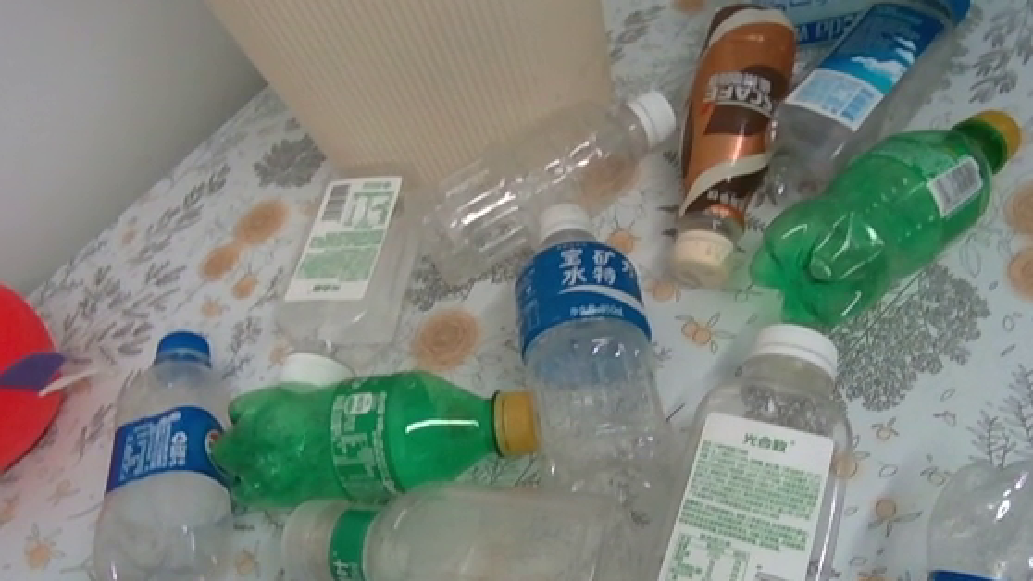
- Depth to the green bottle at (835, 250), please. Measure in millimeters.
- 315 mm
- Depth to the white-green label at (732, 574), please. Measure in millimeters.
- 279 mm
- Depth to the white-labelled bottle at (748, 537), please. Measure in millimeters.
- 286 mm
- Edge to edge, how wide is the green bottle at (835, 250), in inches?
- 2.4 in
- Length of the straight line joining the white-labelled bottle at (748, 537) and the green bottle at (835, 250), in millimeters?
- 129 mm
